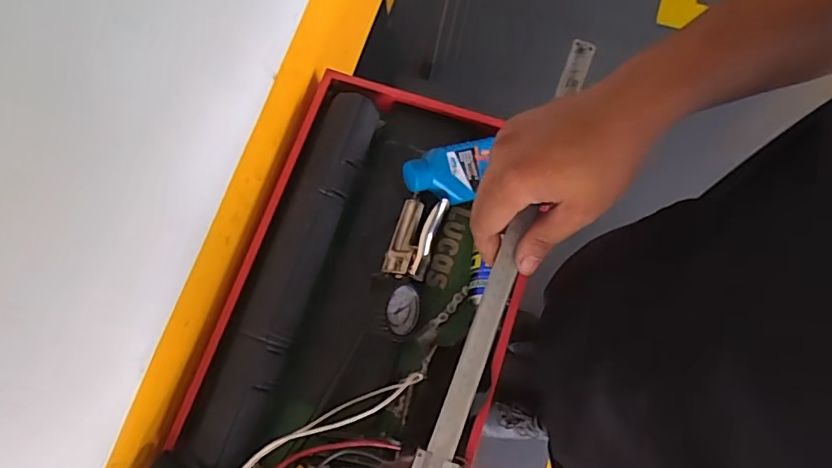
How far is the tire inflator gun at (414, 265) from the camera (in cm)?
67.3
